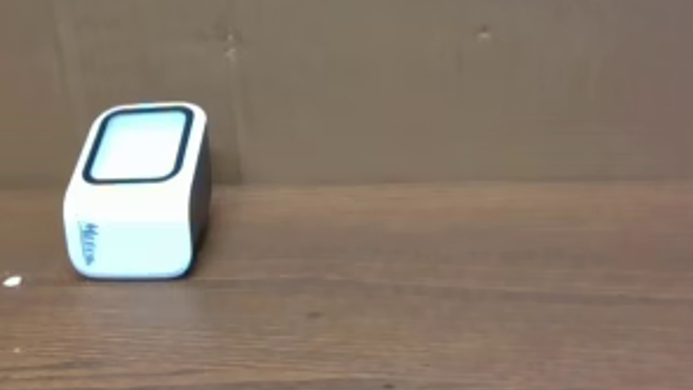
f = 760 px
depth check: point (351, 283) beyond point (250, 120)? no
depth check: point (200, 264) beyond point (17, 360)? yes
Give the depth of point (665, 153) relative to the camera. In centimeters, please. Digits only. 61.7
